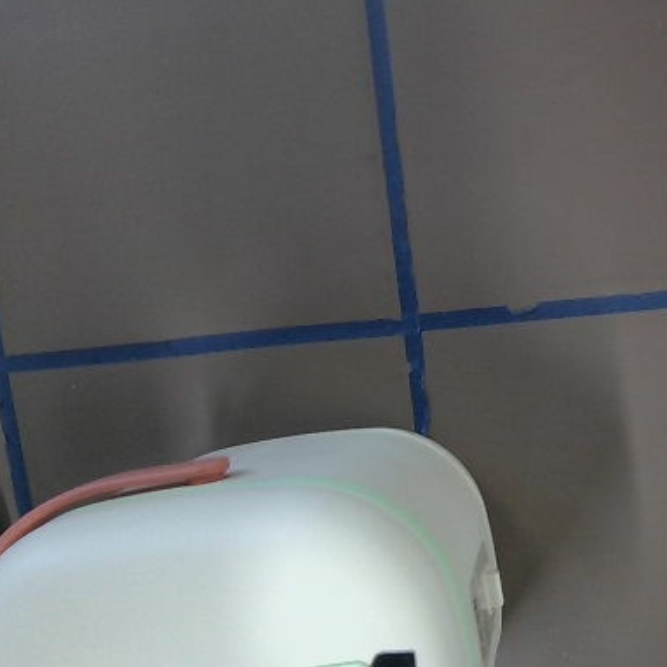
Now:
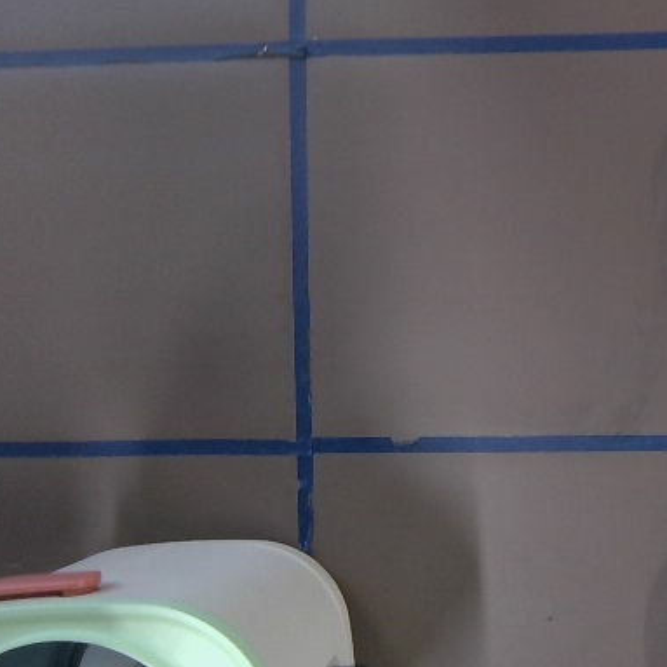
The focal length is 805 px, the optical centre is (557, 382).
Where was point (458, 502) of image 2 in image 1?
[588, 372]
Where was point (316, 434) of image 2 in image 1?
[422, 310]
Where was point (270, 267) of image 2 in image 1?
[356, 123]
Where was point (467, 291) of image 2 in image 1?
[581, 130]
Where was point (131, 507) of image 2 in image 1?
[226, 409]
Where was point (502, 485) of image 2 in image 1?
[636, 348]
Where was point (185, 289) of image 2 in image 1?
[262, 158]
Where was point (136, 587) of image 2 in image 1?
[269, 470]
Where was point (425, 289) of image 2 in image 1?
[533, 133]
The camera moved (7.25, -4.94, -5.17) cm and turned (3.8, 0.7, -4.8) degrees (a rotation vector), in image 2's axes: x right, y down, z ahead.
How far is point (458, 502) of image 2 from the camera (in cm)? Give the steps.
In image 1: (588, 372)
Lens distortion: small
With the camera's turn undone = (588, 372) rotated by (-3.8, -0.7, 4.8) degrees = (577, 428)
Shift in x = 577 - 458 = 119 px
Pixels from centre = 577 - 557 = 20 px
Depth = (focal length * move right - pixels from centre * move ahead) / shift = (805 * 7.25 - 20 * (-5.17)) / 119 = (5836.25 - (-103.4)) / 119 = 5939.65 / 119 = 49.9 cm
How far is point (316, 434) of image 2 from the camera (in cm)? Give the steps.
In image 1: (422, 310)
Lens distortion: small
With the camera's turn undone = (422, 310) rotated by (-3.8, -0.7, 4.8) degrees = (417, 352)
Shift in x = 417 - 316 = 101 px
Pixels from centre = 417 - 557 = -140 px
Depth = (focal length * move right - pixels from centre * move ahead) / shift = (805 * 7.25 - (-140) * (-5.17)) / 101 = (5836.25 - 723.8) / 101 = 5112.45 / 101 = 50.6 cm
